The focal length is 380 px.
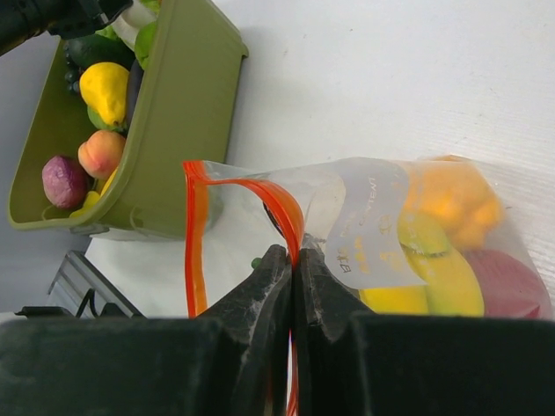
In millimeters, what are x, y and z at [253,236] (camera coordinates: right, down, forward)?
(-25, 30, 408)

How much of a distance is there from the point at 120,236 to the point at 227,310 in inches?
20.23

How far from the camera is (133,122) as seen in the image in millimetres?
401

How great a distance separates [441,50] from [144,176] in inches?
13.69

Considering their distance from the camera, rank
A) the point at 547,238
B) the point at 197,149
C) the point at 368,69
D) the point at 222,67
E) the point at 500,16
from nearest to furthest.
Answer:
the point at 547,238, the point at 500,16, the point at 368,69, the point at 197,149, the point at 222,67

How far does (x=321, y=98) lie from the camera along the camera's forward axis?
0.479 metres

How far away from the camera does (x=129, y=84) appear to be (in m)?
0.521

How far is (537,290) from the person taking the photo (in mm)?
283

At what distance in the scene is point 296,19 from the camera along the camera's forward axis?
550 mm

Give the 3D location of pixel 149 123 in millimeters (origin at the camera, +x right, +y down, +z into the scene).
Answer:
(-136, -91, 415)

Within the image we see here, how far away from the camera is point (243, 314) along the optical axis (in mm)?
82

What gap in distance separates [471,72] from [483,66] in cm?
1.2

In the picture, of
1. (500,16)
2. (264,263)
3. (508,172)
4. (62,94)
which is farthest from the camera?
(62,94)

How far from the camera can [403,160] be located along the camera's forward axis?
38.7cm

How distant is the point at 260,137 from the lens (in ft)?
1.718

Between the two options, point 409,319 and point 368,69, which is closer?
point 409,319

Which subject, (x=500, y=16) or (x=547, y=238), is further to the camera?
(x=500, y=16)

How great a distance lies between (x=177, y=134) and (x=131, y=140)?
6.8 cm

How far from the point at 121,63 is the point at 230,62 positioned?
0.162 meters

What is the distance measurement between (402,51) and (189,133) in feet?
0.884

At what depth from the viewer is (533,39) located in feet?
1.126

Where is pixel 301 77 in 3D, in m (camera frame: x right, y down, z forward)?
(0.033, -0.176, 0.511)

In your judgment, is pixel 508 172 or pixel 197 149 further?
pixel 197 149
